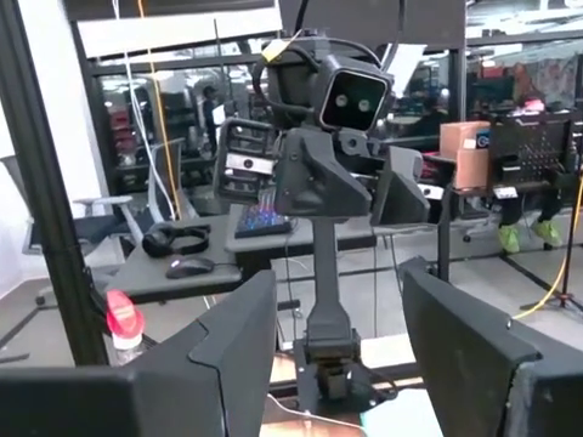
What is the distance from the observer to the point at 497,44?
11.329 feet

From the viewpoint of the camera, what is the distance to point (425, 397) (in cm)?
64.3

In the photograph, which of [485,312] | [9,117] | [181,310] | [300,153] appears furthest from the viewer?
[181,310]

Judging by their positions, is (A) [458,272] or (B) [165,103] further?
(B) [165,103]

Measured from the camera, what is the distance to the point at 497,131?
6.682 ft

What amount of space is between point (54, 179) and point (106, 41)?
3429mm

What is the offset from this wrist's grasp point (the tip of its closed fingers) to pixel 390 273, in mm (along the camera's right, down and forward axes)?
(750, 408, 2891)

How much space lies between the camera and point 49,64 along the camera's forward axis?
320.7 cm

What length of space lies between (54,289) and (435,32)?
354.1 cm

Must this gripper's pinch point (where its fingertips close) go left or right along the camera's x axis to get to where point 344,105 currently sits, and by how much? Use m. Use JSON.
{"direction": "right", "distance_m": 0.024}

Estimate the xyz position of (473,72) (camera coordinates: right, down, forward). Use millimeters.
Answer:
(1673, -1347, 3526)

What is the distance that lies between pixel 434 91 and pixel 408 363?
3349 millimetres

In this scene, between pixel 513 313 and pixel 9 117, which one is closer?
pixel 9 117

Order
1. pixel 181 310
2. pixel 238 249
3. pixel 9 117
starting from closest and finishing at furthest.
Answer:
1. pixel 9 117
2. pixel 238 249
3. pixel 181 310

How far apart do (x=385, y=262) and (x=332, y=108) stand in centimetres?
301.1

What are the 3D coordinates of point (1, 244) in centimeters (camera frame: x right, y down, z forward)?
(-221.5, 20.1, 308.4)

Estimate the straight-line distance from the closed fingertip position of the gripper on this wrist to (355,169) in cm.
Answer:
19.5

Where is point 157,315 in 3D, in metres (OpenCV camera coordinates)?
(-0.913, 0.660, 2.721)

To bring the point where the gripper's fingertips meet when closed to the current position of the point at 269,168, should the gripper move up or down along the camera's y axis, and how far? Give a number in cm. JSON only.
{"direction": "up", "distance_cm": 5.4}

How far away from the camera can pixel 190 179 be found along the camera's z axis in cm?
370.5

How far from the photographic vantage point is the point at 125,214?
2.883 metres

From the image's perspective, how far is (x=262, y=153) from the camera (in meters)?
0.278

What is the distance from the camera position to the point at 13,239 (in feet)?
10.528

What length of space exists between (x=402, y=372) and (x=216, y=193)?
57.5 cm

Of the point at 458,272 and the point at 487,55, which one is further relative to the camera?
the point at 487,55

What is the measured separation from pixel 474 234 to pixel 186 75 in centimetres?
289.1

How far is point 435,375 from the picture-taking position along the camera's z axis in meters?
0.084
